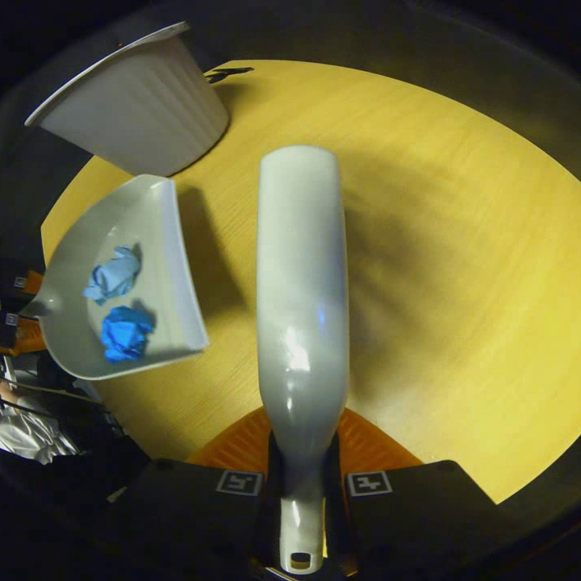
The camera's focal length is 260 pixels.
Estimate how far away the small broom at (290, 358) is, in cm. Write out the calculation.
Physical span ≈ 3.6 cm
Opposite edges: (258, 359), (349, 357)
Span in the image = sqrt((349 - 258)^2 + (359 - 357)^2) = 91 px
Distance = focal length * physical span / span in the image = 260 * 3.6 / 91 = 10.3 cm
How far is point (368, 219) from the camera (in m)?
0.168
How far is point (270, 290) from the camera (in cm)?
9.7
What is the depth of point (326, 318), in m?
0.095
